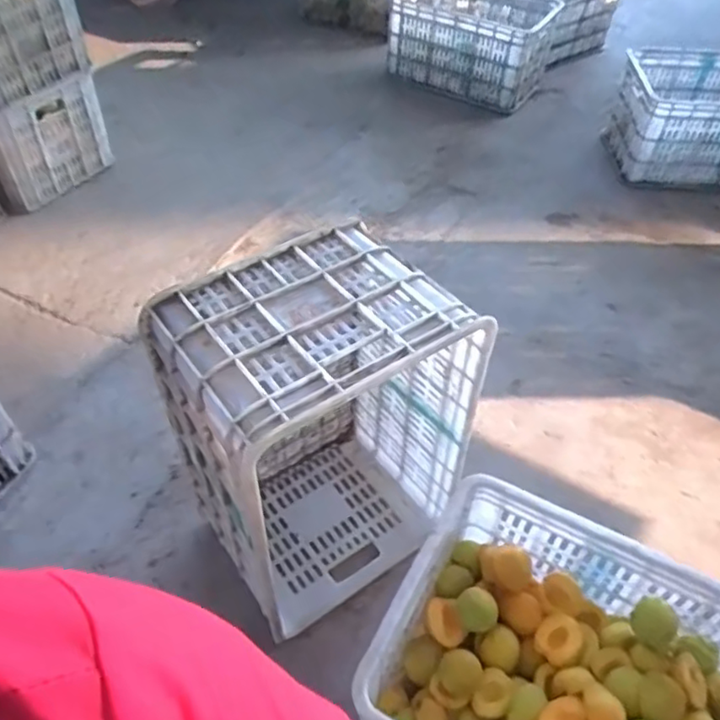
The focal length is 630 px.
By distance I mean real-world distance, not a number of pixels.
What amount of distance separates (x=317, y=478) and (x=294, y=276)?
1.629ft

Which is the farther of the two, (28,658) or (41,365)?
(41,365)

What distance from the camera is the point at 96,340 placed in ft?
4.747

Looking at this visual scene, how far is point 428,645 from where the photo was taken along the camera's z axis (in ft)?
2.892

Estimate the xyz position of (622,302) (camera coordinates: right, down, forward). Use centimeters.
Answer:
(64.7, -14.2, 155.2)

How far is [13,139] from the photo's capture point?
1.711 m

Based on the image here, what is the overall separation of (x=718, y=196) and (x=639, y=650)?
1517mm

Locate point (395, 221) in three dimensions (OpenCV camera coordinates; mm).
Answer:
(104, -402, 1828)

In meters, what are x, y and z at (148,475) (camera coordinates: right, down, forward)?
(-0.396, 0.218, 1.183)

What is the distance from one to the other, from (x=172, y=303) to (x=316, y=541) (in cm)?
53.4

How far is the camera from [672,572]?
81.2cm

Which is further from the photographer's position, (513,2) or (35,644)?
(513,2)

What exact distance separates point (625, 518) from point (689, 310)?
2.151 ft

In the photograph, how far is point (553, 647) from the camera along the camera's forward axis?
2.802 ft

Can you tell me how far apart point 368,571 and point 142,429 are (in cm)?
50.6

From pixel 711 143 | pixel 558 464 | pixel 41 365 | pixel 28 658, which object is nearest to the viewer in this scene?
pixel 28 658

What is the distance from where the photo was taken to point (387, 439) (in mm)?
1143

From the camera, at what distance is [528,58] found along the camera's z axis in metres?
2.103

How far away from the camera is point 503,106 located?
2214mm

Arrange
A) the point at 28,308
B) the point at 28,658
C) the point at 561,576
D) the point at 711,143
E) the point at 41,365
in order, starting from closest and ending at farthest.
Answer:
the point at 28,658
the point at 561,576
the point at 41,365
the point at 28,308
the point at 711,143

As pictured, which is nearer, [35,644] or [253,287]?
[35,644]

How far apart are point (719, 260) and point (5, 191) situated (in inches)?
79.14

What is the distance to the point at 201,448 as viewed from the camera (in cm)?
85.3
